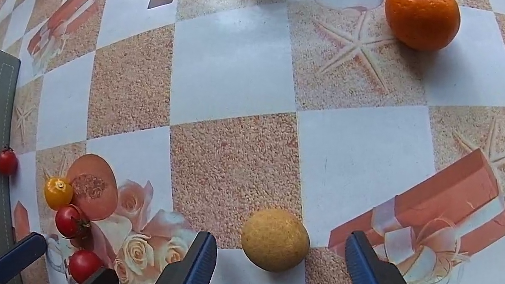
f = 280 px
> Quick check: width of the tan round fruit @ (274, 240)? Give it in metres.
Close to 0.026 metres.
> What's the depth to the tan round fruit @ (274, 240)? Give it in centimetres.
I'd say 10.6 centimetres.
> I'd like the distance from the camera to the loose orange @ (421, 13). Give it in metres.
0.096 metres or so.
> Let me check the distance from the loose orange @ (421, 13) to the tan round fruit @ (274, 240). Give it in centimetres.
11.5 centimetres
